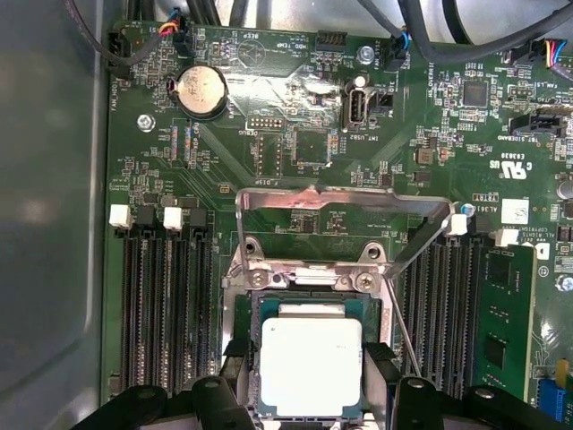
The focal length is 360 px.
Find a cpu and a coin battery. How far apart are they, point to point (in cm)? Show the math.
Cpu: at (310, 368), depth ~ 14.7 cm
Coin battery: at (199, 89), depth ~ 14.9 cm
Gap across the image ~ 12.6 cm
Depth gap = 14.9 - 14.7 = 0.2 cm
Straight-line distance = sqrt(gap across the image**2 + depth gap**2) = sqrt(12.6**2 + 0.2**2) = 12.6 cm
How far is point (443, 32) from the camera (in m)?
0.17
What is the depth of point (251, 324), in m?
0.16
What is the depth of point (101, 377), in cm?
15.6
